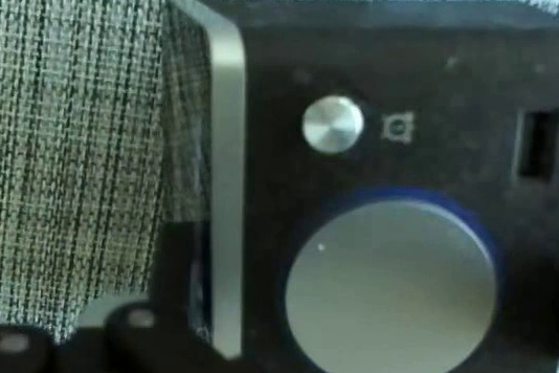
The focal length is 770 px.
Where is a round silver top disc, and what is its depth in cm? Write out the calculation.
Pixel: (393, 292)
Edges: (319, 367), (464, 222)
Span in pixels = √((464 − 319)² + (367 − 222)²) = 205 px
True span ≈ 3.8 cm
Distance from the camera = focal length × true span / span in pixels = 770 × 3.8 / 205 = 14.3 cm
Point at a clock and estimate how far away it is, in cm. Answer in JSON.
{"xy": [421, 56], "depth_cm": 13.3}
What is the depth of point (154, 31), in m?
0.195
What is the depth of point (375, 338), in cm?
14.5
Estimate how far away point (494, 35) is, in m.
0.134
